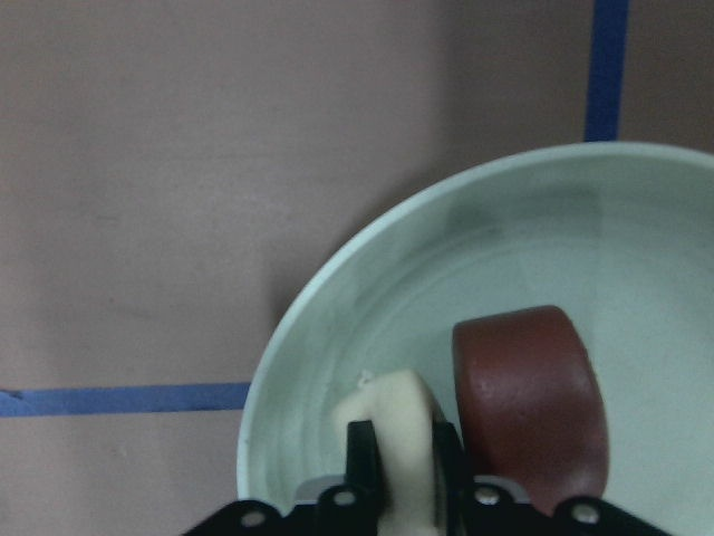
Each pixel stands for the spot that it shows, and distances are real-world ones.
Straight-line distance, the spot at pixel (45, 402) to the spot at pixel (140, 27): 13 centimeters.
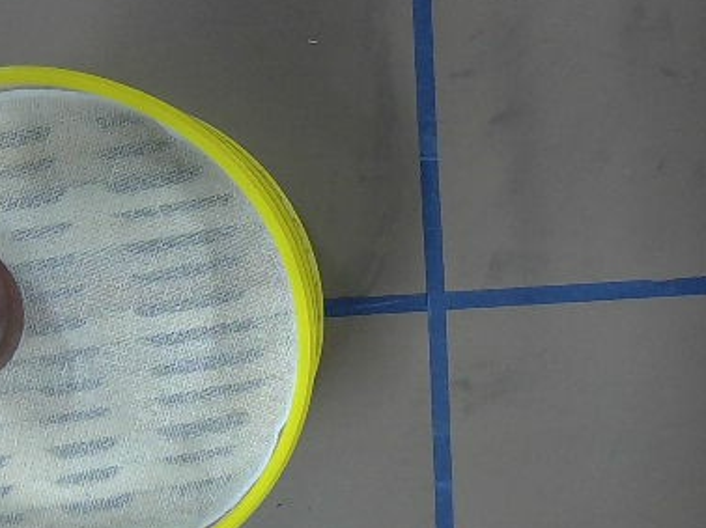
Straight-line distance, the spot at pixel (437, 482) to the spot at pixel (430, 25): 25 centimeters.
